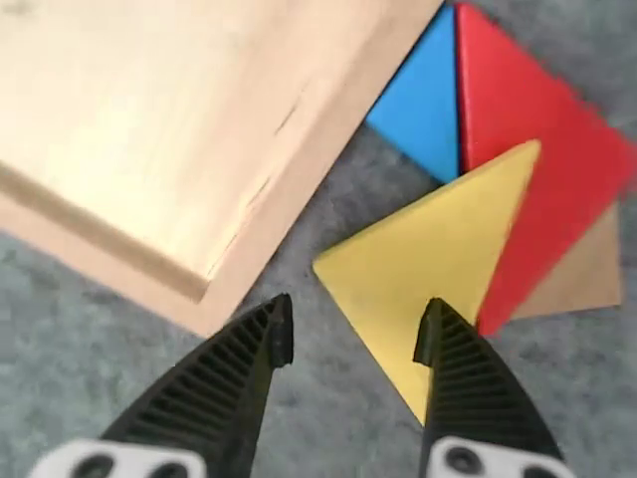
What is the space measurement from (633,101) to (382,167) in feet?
0.24

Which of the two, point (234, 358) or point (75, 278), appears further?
point (75, 278)

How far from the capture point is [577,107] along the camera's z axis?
120 mm

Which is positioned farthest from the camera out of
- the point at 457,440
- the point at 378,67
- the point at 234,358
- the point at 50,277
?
the point at 50,277

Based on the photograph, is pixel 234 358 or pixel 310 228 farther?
pixel 310 228

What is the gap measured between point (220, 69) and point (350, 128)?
0.04 m

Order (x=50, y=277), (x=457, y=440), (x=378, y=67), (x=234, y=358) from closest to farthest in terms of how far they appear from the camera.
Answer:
(x=457, y=440) → (x=234, y=358) → (x=378, y=67) → (x=50, y=277)

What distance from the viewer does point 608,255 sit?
13.4cm

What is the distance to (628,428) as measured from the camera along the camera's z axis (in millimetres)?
164

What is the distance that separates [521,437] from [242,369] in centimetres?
5.5

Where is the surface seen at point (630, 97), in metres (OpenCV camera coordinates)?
(0.090, -0.039, 0.128)

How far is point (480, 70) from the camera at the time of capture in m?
0.12

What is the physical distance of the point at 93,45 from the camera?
0.394 feet

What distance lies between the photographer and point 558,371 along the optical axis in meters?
0.16

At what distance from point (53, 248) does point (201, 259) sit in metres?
0.04

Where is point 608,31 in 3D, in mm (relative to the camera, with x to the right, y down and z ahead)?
(80, -55, 122)

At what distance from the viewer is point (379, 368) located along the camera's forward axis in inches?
6.05

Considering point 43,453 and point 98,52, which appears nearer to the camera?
point 98,52

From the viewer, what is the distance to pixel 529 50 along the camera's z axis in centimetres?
12.3

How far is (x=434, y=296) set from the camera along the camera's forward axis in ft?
0.43

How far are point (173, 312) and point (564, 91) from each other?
125 millimetres

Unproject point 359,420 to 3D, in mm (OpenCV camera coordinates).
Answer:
(16, 66, 160)

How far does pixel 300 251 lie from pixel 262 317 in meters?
0.03
